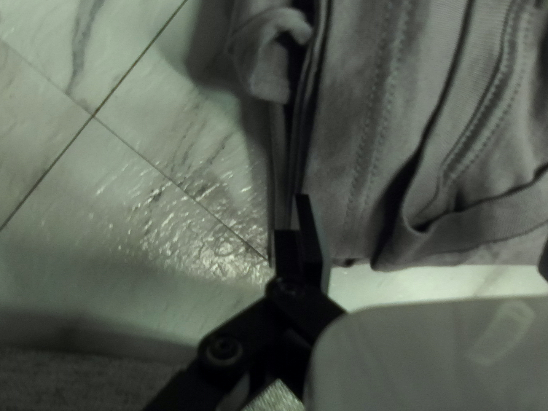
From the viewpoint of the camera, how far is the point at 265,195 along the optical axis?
0.188 meters

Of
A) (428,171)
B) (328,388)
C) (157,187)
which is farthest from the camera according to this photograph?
(157,187)

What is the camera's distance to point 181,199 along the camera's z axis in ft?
0.604

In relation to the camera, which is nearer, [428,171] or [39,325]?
[428,171]

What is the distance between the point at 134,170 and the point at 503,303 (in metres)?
0.149

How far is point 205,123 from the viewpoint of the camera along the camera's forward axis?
17.6cm

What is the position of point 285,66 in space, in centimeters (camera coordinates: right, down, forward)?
(0.4, -5.1, 15.1)

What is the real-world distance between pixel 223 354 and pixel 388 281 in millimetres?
138

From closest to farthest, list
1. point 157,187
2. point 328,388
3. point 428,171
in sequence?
1. point 328,388
2. point 428,171
3. point 157,187

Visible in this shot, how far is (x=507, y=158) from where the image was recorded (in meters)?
0.166

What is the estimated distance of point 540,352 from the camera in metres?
0.068

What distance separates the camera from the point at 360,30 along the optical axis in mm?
146

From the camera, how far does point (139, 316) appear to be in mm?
197

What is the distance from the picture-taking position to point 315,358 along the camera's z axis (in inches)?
2.87

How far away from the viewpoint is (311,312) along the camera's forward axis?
0.311 feet

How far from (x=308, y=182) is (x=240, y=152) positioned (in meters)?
0.037

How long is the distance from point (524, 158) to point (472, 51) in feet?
0.162

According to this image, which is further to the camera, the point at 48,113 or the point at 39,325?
the point at 39,325

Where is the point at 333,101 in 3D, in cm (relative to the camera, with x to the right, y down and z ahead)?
(2.1, -3.8, 15.1)

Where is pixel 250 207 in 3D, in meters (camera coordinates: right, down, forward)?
(-0.011, 0.001, 0.189)

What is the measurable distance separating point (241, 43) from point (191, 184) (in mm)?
63

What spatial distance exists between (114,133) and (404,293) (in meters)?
0.159
